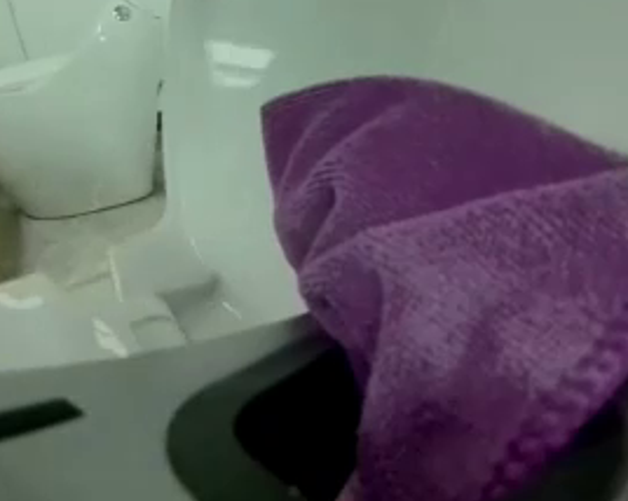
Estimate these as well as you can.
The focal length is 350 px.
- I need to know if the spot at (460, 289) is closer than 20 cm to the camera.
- Yes.
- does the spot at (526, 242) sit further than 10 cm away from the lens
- No.
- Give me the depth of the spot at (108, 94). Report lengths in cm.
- Its depth is about 90.7 cm.
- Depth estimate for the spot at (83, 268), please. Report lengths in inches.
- I'd estimate 35.9 in.
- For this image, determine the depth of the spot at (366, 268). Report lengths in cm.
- Maybe 8.5 cm.
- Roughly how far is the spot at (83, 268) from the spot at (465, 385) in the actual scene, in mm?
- About 1051 mm, straight-line.
